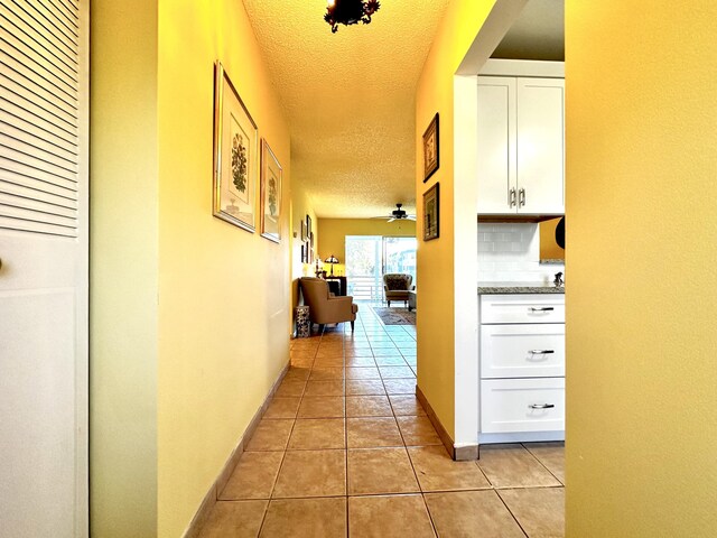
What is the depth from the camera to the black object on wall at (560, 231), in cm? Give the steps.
Edge pixels: (561, 217), (561, 249)
True size parallel to the image plane ≈ 24.0 cm
Apparent size = 249 - 217 = 32 px
Focal length ≈ 320 px
Depth = focal length · true size / apparent size = 320 · 24.0 / 32 = 240.0 cm
